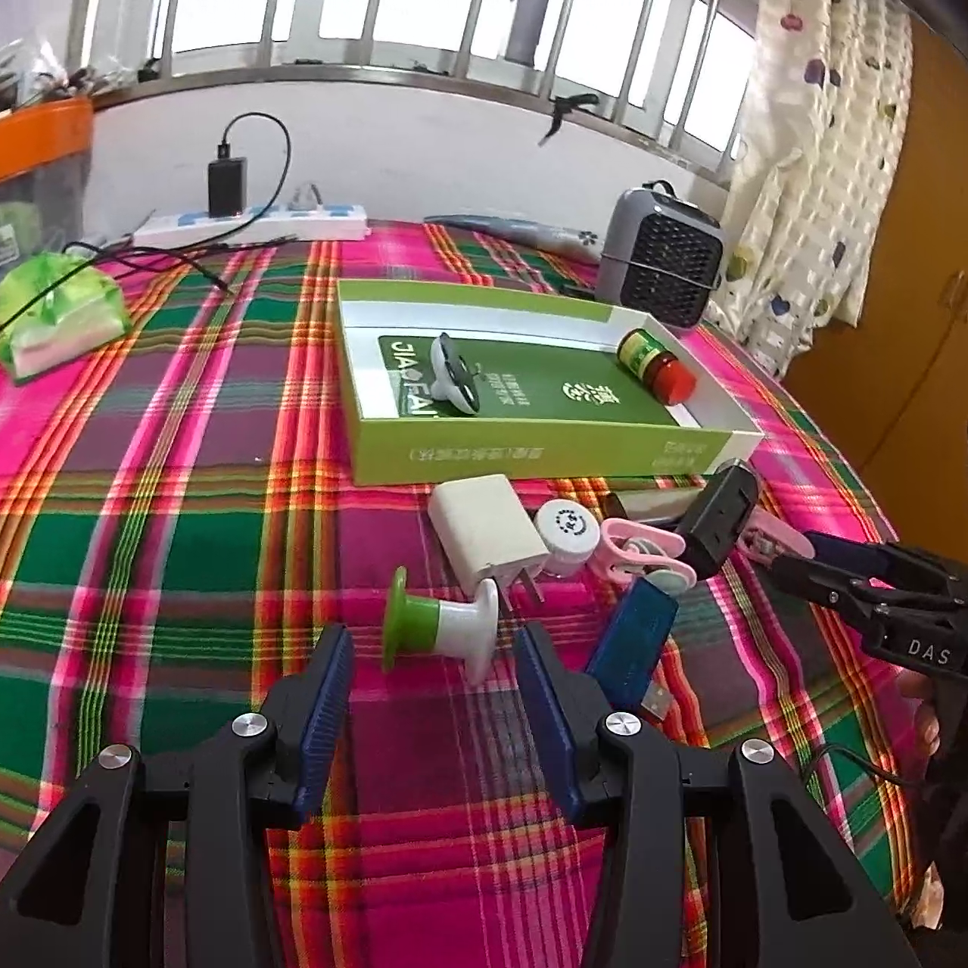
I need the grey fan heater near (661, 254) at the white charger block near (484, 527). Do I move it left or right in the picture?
left

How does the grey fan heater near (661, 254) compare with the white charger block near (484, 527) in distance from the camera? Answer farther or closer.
farther

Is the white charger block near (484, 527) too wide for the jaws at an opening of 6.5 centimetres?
nope

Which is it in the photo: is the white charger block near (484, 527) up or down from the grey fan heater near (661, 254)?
down

